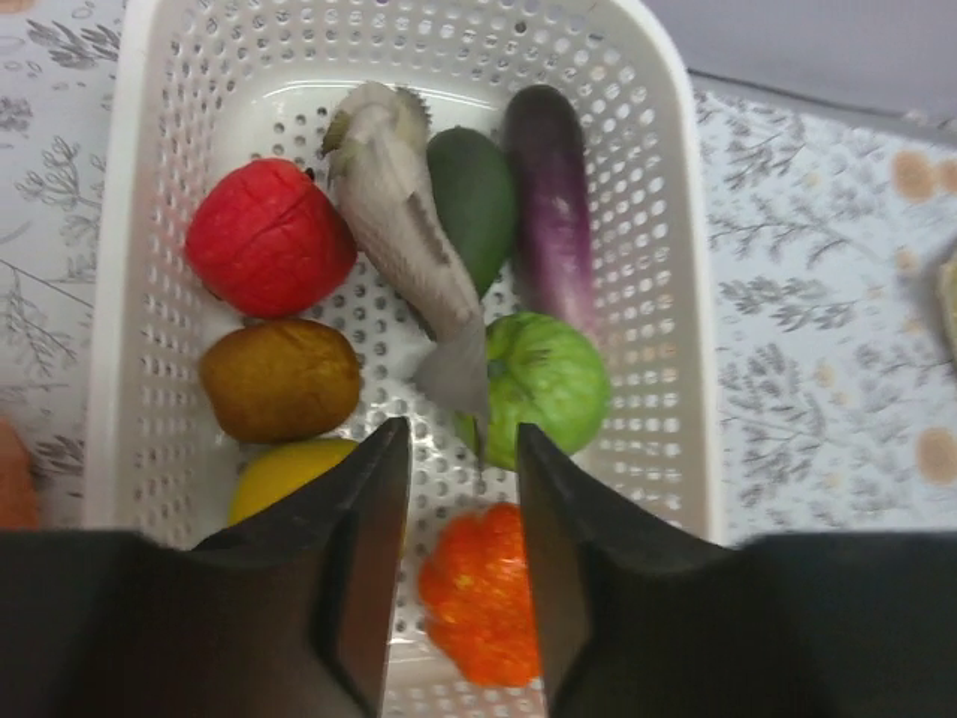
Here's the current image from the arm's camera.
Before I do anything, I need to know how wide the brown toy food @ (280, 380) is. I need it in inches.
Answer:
The physical width of the brown toy food @ (280, 380) comes out to 2.5 inches.
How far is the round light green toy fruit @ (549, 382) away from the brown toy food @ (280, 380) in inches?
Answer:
The round light green toy fruit @ (549, 382) and the brown toy food @ (280, 380) sit about 4.4 inches from each other.
